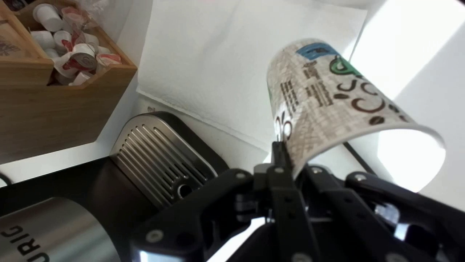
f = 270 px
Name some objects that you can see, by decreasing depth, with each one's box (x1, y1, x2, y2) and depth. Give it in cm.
1. used coffee pod: [61, 7, 86, 34]; 41.9 cm
2. used coffee pod: [84, 33, 100, 47]; 41.9 cm
3. used coffee pod: [53, 30, 72, 55]; 41.8 cm
4. used coffee pod: [44, 49, 60, 60]; 41.6 cm
5. used coffee pod: [53, 71, 73, 86]; 41.3 cm
6. used coffee pod: [98, 46, 112, 54]; 41.0 cm
7. used coffee pod: [31, 31, 55, 49]; 40.7 cm
8. used coffee pod: [33, 3, 63, 32]; 40.3 cm
9. used coffee pod: [97, 54, 122, 72]; 39.2 cm
10. used coffee pod: [69, 71, 93, 86]; 38.9 cm
11. black Keurig coffee maker: [0, 112, 228, 262]; 38.5 cm
12. used coffee pod: [54, 52, 79, 82]; 38.0 cm
13. used coffee pod: [71, 43, 97, 71]; 37.7 cm
14. white paper towel: [138, 0, 367, 150]; 36.4 cm
15. wooden box: [0, 0, 137, 163]; 34.5 cm

